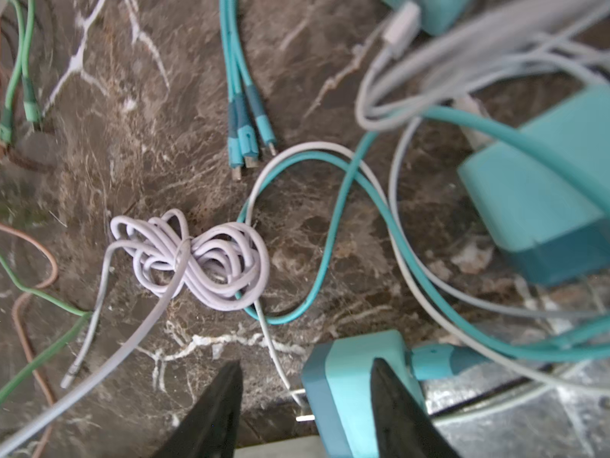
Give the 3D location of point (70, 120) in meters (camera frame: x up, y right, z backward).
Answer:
(0.081, -0.189, -0.205)

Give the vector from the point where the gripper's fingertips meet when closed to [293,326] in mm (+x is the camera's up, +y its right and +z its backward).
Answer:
(-1, -7, -49)

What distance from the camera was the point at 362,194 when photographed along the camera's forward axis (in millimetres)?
123

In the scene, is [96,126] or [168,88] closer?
[168,88]

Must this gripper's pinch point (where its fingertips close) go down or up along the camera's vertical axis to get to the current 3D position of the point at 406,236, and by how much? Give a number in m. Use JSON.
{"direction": "up", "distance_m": 0.047}

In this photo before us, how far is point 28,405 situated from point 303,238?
14.87 inches

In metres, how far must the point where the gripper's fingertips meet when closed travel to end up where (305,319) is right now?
0.046

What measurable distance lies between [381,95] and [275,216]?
7.6 centimetres

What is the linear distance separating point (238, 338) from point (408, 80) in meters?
0.159

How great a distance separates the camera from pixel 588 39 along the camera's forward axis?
0.284 ft

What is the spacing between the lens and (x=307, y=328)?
142 millimetres

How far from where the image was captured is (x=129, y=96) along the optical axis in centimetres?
17.7

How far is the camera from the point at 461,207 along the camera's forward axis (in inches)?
4.24

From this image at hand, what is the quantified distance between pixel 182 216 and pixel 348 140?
4.32 inches

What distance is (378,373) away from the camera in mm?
90

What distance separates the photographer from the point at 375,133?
0.114 m

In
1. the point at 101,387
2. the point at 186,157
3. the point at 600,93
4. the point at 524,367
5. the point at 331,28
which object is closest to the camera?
the point at 600,93

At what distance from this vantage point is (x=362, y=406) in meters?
0.106

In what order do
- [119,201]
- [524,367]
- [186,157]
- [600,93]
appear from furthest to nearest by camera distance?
[119,201], [186,157], [524,367], [600,93]

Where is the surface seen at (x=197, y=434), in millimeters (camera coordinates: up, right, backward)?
(-47, -26, -63)

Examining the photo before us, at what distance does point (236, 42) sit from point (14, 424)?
1.509 feet

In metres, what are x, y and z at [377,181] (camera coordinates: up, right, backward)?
(0.020, 0.034, -0.118)

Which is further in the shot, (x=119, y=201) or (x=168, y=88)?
(x=119, y=201)

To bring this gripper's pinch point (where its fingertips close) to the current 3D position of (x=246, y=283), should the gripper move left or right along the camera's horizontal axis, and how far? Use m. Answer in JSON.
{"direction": "left", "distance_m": 0.029}

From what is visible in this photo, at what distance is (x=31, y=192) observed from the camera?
0.238 metres

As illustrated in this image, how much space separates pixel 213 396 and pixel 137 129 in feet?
0.574

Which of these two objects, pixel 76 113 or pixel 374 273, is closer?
pixel 374 273
